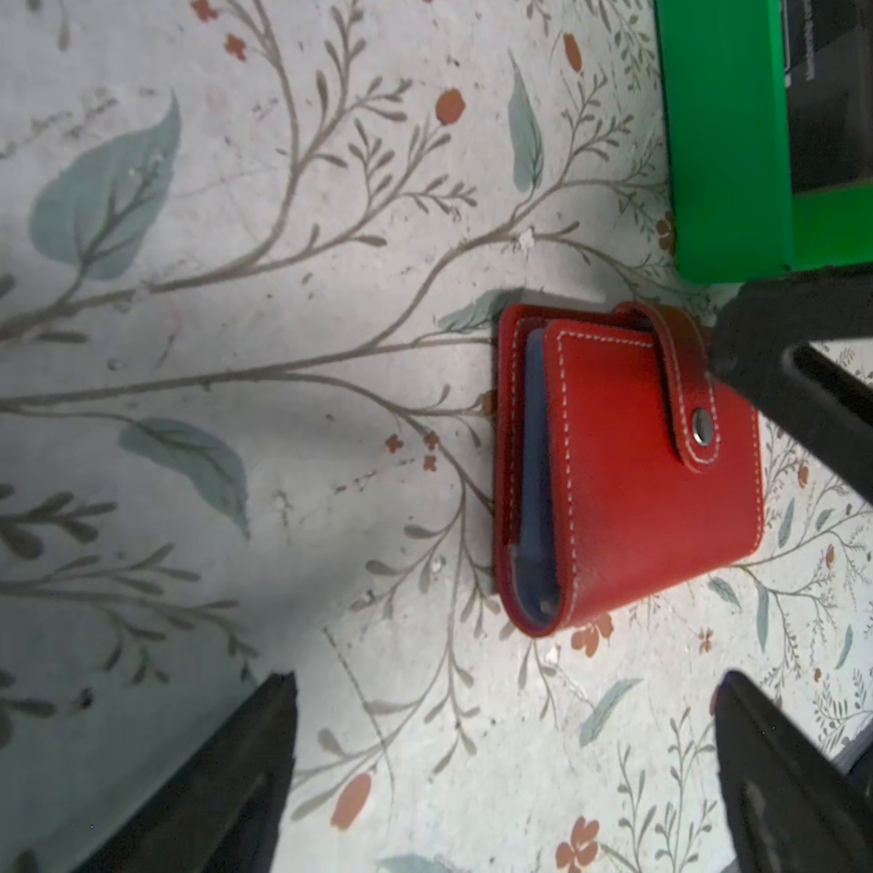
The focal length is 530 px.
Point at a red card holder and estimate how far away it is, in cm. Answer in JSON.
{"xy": [652, 514], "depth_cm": 14.0}
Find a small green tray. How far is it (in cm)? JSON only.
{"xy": [751, 230], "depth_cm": 15.6}
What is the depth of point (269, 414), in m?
0.102
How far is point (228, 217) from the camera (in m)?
0.096
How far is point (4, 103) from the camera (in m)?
0.077
